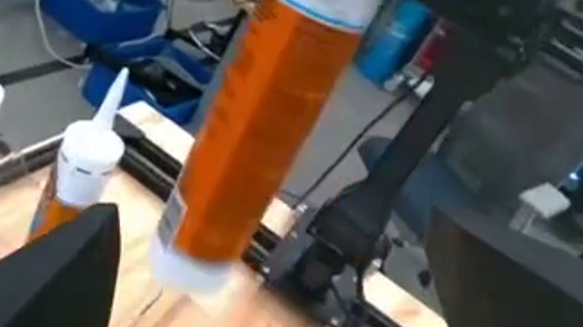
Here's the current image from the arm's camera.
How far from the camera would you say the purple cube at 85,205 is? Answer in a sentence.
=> No purple cube in view, so I can't say.
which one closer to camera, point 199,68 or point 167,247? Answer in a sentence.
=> Measured from the camera, the closer of point 199,68 and point 167,247 is point 167,247.
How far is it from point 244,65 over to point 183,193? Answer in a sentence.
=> The Euclidean distance from point 244,65 to point 183,193 measures 7.6 cm.
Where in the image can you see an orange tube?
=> 256,111
